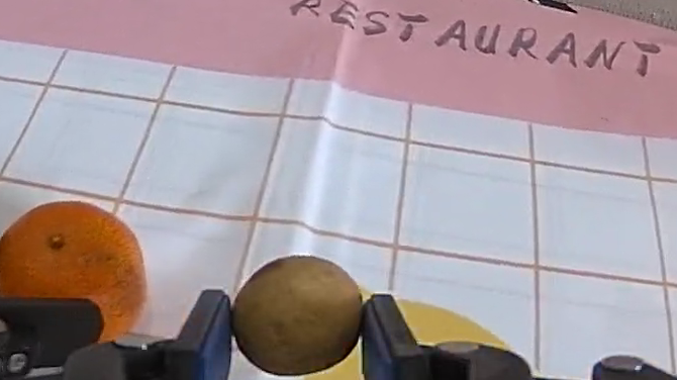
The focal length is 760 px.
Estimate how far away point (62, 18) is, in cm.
32.3
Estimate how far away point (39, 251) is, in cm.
20.3
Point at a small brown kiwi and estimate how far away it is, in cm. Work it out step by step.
Pixel: (296, 316)
Edge pixels: (297, 256), (297, 375)
Apparent size = 375 - 256 = 119 px
True size: about 2.3 cm
Depth = focal length * true size / apparent size = 760 * 2.3 / 119 = 14.7 cm
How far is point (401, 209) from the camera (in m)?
0.261
